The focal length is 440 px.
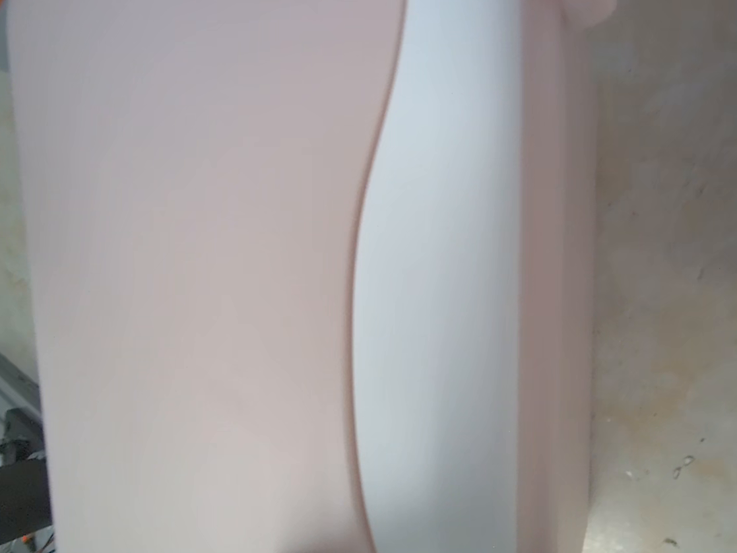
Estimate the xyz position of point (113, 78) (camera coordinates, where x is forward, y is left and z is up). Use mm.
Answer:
(111, 55, 40)

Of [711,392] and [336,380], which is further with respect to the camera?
[711,392]

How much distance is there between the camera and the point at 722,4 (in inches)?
6.75

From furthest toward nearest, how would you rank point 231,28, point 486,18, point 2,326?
point 2,326 > point 231,28 > point 486,18

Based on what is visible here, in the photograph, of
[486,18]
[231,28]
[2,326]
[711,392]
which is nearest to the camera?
[486,18]

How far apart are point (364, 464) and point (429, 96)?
0.057m

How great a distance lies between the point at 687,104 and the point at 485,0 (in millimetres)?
162

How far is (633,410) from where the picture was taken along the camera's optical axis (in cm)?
18.2

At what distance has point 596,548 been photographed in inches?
7.41

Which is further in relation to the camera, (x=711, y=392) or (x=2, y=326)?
(x=2, y=326)

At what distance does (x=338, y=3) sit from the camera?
76mm

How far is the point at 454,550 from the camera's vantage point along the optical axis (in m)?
0.070

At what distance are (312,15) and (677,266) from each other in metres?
0.173

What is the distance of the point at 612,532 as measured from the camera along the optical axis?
0.606 ft

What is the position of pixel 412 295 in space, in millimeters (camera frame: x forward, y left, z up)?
(70, -7, -3)

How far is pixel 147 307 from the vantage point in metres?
0.108

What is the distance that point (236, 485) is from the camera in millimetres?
94

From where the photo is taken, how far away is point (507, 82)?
0.065 metres

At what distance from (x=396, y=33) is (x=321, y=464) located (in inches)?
2.70

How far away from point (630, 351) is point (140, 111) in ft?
0.635

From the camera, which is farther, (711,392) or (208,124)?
(711,392)

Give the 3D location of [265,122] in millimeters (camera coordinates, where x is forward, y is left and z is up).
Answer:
(85, 18, 25)
